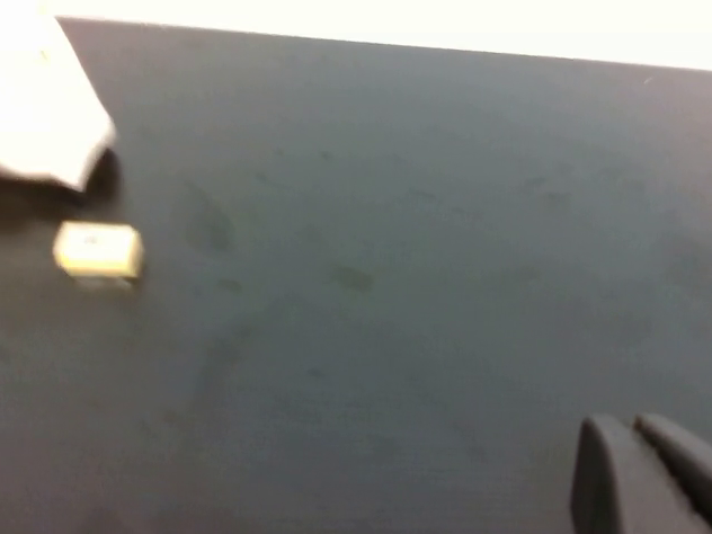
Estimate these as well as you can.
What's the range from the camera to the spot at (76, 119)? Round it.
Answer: Approximately 38 cm.
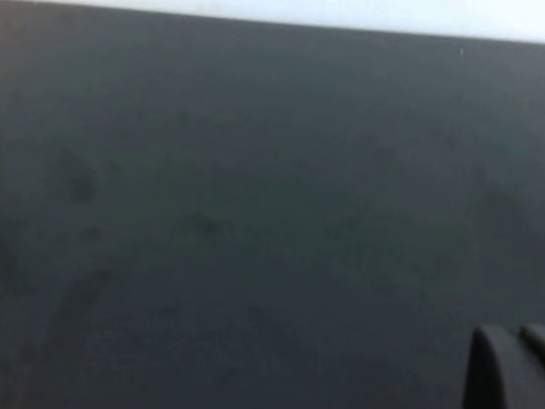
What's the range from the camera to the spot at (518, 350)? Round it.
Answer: Approximately 10 cm.
